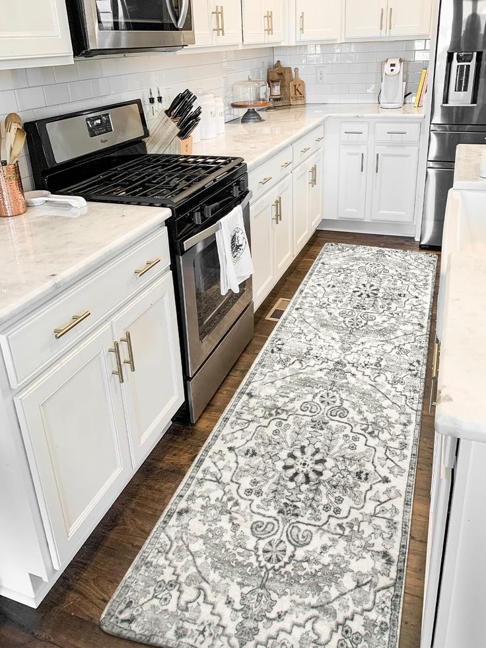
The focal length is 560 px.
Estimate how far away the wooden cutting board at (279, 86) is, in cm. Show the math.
Opposite edges: (279, 60), (279, 106)
True size across the view ≈ 37.8 cm
Apparent size = 106 - 60 = 46 px
Distance = focal length × true size / apparent size = 560 × 37.8 / 46 = 460.2 cm
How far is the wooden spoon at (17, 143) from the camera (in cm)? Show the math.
Opposite edges: (21, 127), (13, 164)
True size across the view ≈ 12.1 cm
Apparent size = √((21 - 13)² + (164 - 127)²) = 38 px
Distance = focal length × true size / apparent size = 560 × 12.1 / 38 = 178.3 cm
